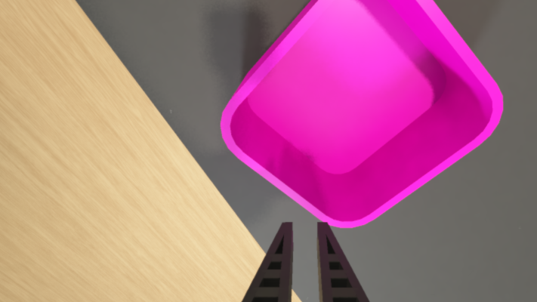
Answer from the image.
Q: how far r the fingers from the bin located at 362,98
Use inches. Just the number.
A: 5.5
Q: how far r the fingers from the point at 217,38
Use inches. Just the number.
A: 6.4
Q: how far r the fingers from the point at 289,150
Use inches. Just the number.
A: 4.7
